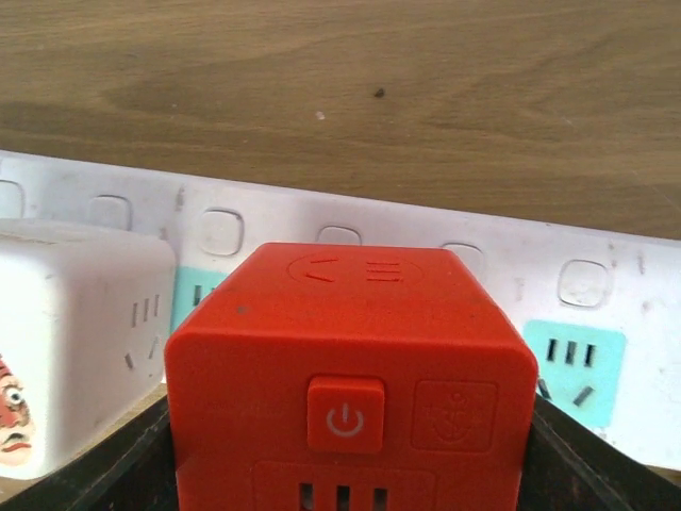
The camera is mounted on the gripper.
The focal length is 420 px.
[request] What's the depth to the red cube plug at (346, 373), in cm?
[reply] Approx. 6.5 centimetres.
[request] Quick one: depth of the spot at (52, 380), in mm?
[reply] Approx. 94 millimetres.
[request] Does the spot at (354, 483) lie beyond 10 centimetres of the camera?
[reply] Nope.
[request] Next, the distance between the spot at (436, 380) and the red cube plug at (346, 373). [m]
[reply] Approx. 0.014 metres.
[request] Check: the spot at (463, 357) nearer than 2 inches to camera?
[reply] Nope.
